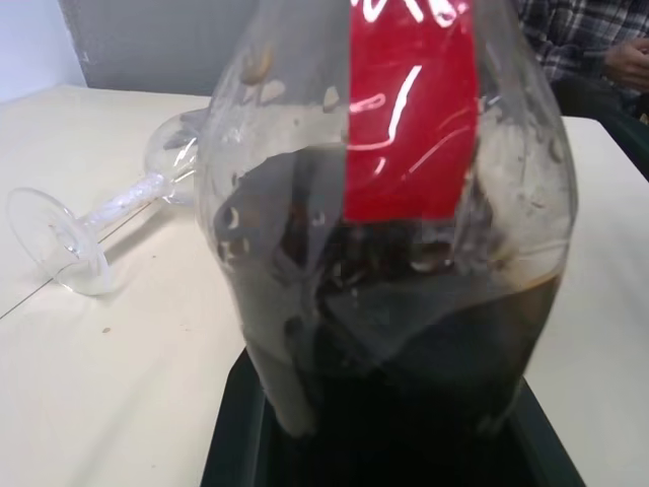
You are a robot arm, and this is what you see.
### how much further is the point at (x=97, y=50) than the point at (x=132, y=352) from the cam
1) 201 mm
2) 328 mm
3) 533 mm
3

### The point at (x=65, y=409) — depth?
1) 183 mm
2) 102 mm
1

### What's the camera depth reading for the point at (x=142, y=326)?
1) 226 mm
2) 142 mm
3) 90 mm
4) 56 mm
1

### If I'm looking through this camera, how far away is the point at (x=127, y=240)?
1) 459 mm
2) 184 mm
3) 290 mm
3

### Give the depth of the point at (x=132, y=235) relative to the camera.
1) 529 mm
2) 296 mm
2

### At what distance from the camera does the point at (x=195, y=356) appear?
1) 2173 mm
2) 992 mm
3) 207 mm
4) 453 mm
3

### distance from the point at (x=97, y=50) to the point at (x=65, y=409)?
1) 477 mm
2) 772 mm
2

